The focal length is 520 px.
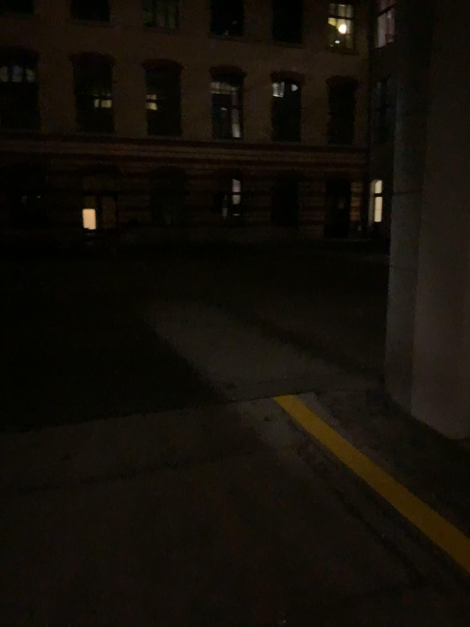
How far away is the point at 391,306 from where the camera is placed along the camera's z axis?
370 cm

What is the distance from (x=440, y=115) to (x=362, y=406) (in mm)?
1921

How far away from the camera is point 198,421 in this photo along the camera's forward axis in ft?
11.3

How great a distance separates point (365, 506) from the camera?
2.50 meters

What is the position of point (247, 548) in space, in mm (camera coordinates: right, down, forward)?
(56, 1016, 2201)

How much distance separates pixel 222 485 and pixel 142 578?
723 mm

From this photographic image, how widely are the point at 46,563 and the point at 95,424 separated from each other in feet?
4.35

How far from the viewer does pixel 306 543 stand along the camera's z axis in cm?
224

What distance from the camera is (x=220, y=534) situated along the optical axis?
7.52 ft

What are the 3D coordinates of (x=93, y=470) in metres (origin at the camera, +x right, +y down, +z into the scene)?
(-0.76, 0.88, 2.81)

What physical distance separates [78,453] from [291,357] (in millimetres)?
2378

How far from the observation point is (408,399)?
3559 millimetres

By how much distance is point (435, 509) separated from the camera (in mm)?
2438

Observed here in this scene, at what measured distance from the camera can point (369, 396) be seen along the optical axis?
3785mm

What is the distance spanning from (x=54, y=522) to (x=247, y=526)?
0.87 meters

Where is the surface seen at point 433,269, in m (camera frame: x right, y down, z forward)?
(1.19, -0.22, 3.13)

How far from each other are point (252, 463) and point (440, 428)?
3.89 ft

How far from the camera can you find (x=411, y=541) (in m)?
2.26
